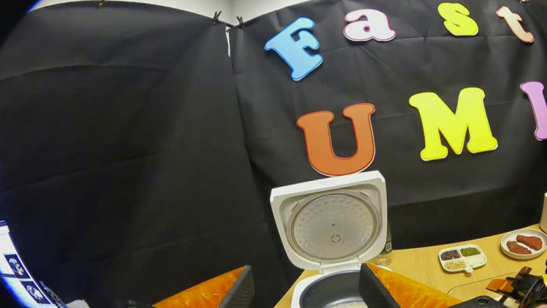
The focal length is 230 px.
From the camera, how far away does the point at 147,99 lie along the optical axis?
668 millimetres

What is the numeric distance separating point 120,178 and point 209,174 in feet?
1.108

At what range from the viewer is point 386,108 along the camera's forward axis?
0.741m

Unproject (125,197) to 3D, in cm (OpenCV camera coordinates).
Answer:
(-46.8, 13.8, 57.5)

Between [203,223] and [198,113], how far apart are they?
461mm

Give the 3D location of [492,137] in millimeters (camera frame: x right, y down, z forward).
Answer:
(781, -90, 524)

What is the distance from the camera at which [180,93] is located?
77.3 centimetres

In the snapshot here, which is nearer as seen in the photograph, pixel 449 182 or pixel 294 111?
pixel 449 182

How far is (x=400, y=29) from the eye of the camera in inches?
27.78

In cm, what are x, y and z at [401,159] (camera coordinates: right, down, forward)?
(45.1, 1.7, 70.5)

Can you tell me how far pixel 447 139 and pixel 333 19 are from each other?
77.5 cm

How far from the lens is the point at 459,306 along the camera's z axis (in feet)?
0.153

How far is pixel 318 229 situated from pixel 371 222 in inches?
4.35

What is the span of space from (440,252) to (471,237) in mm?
237

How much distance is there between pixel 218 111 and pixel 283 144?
317 millimetres

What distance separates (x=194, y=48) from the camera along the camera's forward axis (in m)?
0.831

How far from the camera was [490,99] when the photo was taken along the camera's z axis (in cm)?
52.3

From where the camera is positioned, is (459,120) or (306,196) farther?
(459,120)

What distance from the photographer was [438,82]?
640 millimetres

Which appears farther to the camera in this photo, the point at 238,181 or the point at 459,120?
the point at 238,181

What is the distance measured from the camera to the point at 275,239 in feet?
3.165
